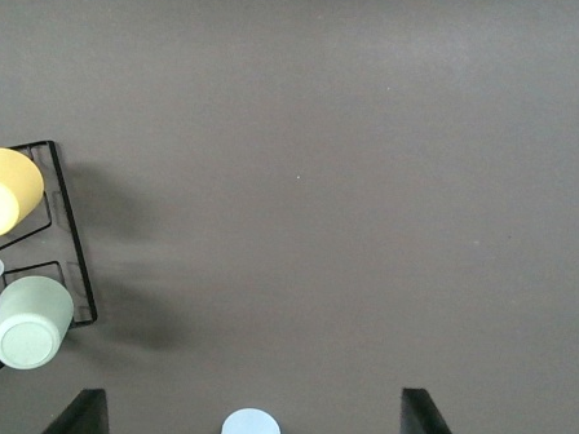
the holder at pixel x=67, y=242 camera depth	59.6 centimeters
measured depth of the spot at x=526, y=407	61.1 centimeters
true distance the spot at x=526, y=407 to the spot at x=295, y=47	51.1 centimeters
